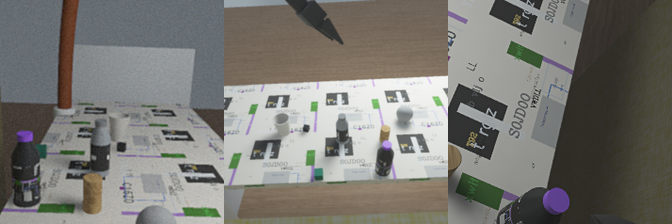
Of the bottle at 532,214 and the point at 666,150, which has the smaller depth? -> bottle at 532,214
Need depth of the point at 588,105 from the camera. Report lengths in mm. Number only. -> 1596
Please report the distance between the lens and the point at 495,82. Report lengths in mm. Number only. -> 710
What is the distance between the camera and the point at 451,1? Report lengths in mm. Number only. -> 745
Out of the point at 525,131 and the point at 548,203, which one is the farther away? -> point at 525,131
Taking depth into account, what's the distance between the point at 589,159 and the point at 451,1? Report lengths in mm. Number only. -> 796
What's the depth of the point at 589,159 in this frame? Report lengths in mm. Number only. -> 1371
